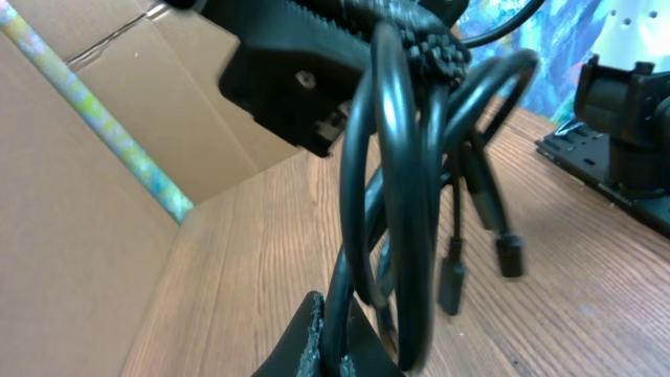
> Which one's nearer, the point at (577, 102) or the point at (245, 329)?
Looks like the point at (577, 102).
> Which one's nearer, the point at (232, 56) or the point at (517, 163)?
Looks like the point at (232, 56).
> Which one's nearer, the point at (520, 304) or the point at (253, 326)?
Looks like the point at (520, 304).
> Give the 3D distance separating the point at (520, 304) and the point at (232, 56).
Approximately 36.7 cm.
